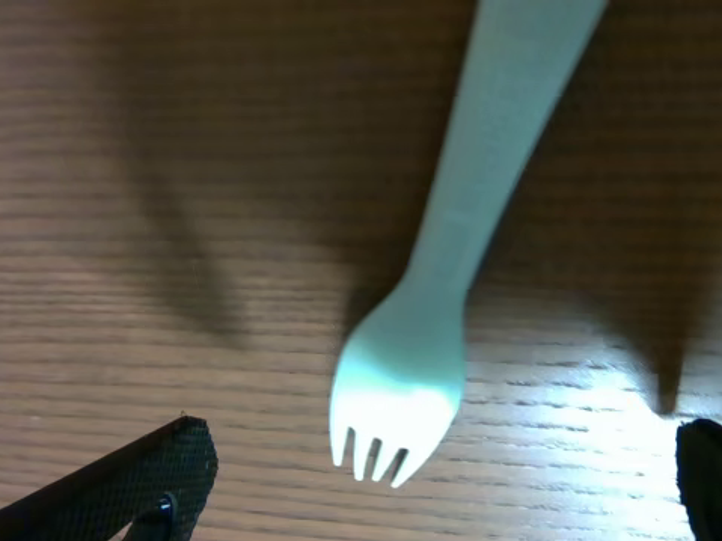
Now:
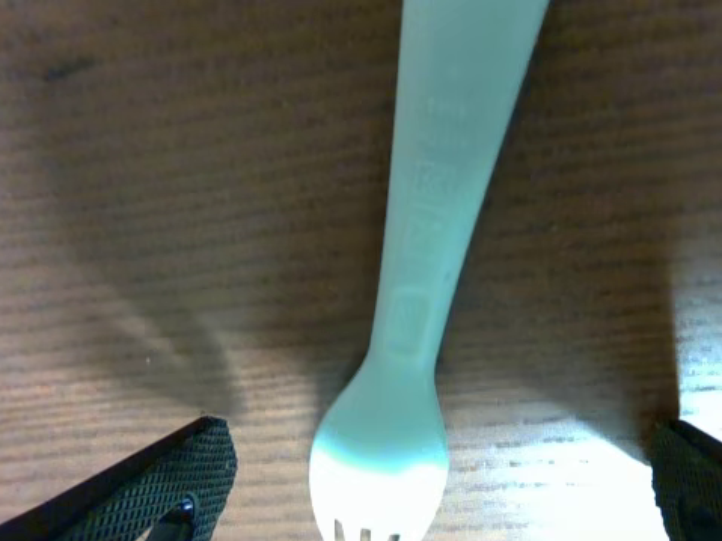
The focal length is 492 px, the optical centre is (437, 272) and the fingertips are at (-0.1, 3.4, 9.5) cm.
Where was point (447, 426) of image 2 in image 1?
[468, 358]
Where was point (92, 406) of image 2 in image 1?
[134, 299]
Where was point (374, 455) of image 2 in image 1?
[395, 377]
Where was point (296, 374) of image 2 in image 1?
[331, 290]
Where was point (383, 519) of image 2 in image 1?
[395, 434]
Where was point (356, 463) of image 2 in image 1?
[377, 382]
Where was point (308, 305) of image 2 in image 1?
[353, 224]
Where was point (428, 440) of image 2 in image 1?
[449, 368]
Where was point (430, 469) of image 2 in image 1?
[443, 398]
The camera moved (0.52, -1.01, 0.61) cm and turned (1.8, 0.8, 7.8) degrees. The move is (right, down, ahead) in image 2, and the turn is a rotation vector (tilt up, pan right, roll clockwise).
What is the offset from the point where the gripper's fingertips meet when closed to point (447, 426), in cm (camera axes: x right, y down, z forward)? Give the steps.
In image 1: (468, 358)
Lens distortion: small
Corrected for the turn = (468, 358) rotated by (-1.8, -0.8, -7.8) degrees = (474, 369)
Disparity in y = 369 − 426 = -57 px
Pixels from centre = 369 − 272 = 97 px
Depth = (focal length × move down − pixels from centre × move ahead) ÷ disparity = (492 × (-1.01) − 97 × 0.61) ÷ (-57) = (-496.92 − 59.17) ÷ (-57) = -556.09 ÷ (-57) = 9.8 cm
Right of the camera = (x − centre x) × depth ÷ focal length = (447 − 437) × 9.8 ÷ 492 = 0.2 cm
Down from the camera = (y − centre y) × depth ÷ focal length = (426 − 272) × 9.8 ÷ 492 = 3.1 cm
Offset = (right, down, depth) − fingertips = (0.2, 3.1, 9.8) − (-0.1, 3.4, 9.5) = (0.3, -0.3, 0.3) cm
Between the fingers? yes
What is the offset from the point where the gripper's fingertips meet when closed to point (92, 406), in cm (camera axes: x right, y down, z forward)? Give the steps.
In image 1: (134, 299)
Lens distortion: small
Corrected for the turn = (134, 299) rotated by (-1.8, -0.8, -7.8) degrees = (131, 357)
Disparity in y = 357 − 406 = -49 px
Pixels from centre = 357 − 272 = 85 px
Depth = (focal length × move down − pixels from centre × move ahead) ÷ disparity = (492 × (-1.01) − 85 × 0.61) ÷ (-49) = (-496.92 − 51.85) ÷ (-49) = -548.77 ÷ (-49) = 11.2 cm
Right of the camera ≈ -8.0 cm
Down from the camera ≈ 3.1 cm
Offset = (right, down, depth) − fingertips = (-8.0, 3.1, 11.2) − (-0.1, 3.4, 9.5) = (-7.9, -0.3, 1.7) cm
Between the fingers? no
